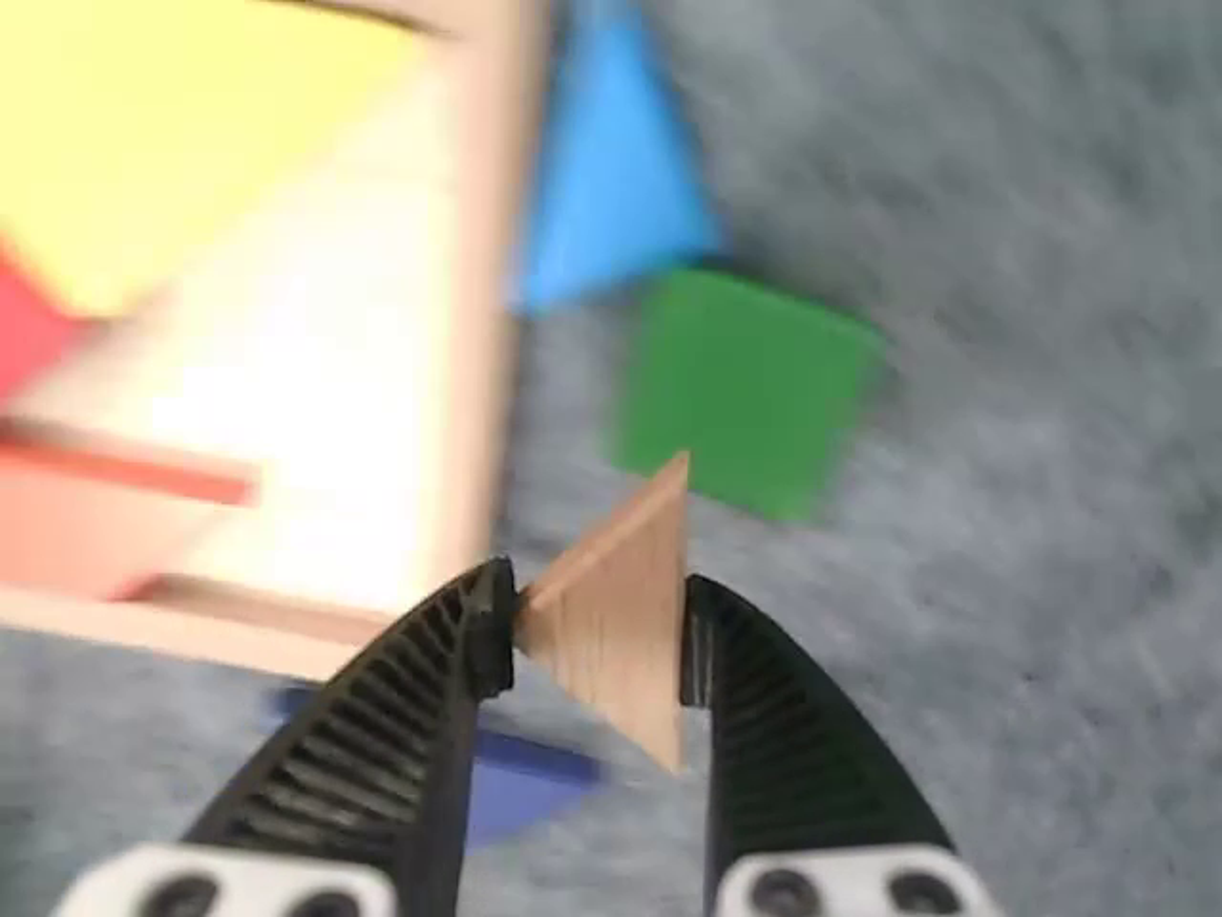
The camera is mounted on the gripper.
Question: How wide does the green square measure? Report lengths in inches.
Answer: 1.4 inches

Question: Camera distance of the green square? Report lengths in inches.
Answer: 5.3 inches

